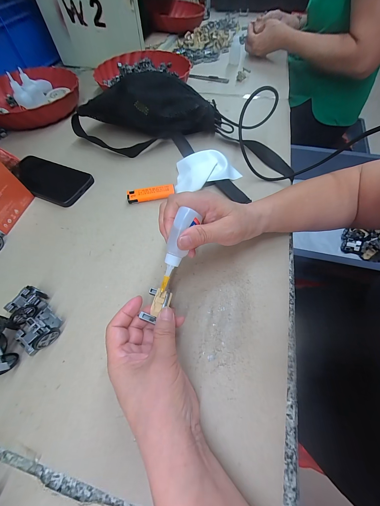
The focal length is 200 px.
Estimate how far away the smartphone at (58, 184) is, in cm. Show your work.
Edges: (12, 170), (84, 193)
True span parallel to the image plane ≈ 14.0 cm
Span in pixels = √((84 - 12)² + (193 - 170)²) = 76 px
Depth = focal length · true span / span in pixels = 200 · 14.0 / 76 = 36.8 cm
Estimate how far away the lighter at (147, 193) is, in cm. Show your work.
Edges: (126, 197), (174, 190)
True span parallel to the image plane ≈ 8.2 cm
Span in pixels = √((174 - 126)² + (197 - 190)²) = 49 px
Depth = focal length · true span / span in pixels = 200 · 8.2 / 49 = 33.5 cm
